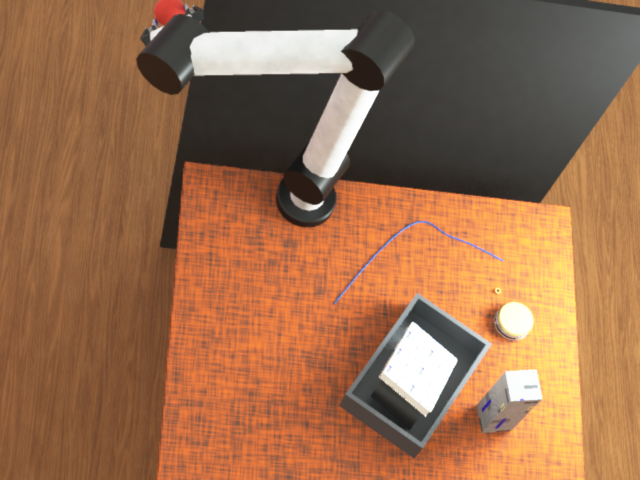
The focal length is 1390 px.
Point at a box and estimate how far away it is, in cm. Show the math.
Position in the image: (509, 401)
Edges: (492, 386), (524, 416)
Apparent size = sqrt((524 - 492)^2 + (416 - 386)^2) = 44 px
Physical size: about 9.4 cm
Distance from the camera = focal length * physical size / apparent size = 1390 * 9.4 / 44 = 297.0 cm
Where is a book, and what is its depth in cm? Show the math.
Position in the image: (418, 368)
Edges: (395, 349), (442, 388)
Apparent size = sqrt((442 - 395)^2 + (388 - 349)^2) = 61 px
Physical size: about 13.3 cm
Distance from the camera = focal length * physical size / apparent size = 1390 * 13.3 / 61 = 303.1 cm
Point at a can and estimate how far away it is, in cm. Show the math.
Position in the image: (513, 321)
Edges: (500, 308), (526, 334)
Apparent size = sqrt((526 - 500)^2 + (334 - 308)^2) = 37 px
Physical size: about 8.3 cm
Distance from the camera = focal length * physical size / apparent size = 1390 * 8.3 / 37 = 311.8 cm
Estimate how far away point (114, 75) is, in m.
4.169
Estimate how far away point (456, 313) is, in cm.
317.8
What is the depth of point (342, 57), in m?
2.611
